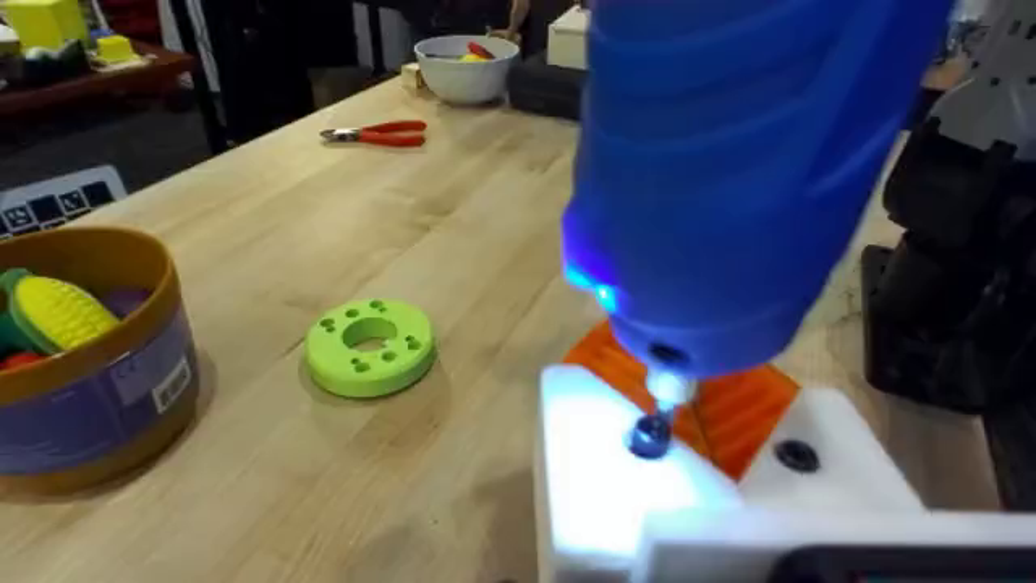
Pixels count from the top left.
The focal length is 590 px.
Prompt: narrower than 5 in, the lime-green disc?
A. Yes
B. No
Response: A

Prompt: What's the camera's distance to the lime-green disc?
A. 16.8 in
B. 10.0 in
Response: A

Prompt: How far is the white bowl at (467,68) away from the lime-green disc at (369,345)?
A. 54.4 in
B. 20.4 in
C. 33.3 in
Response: B

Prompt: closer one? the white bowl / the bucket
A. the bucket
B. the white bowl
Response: A

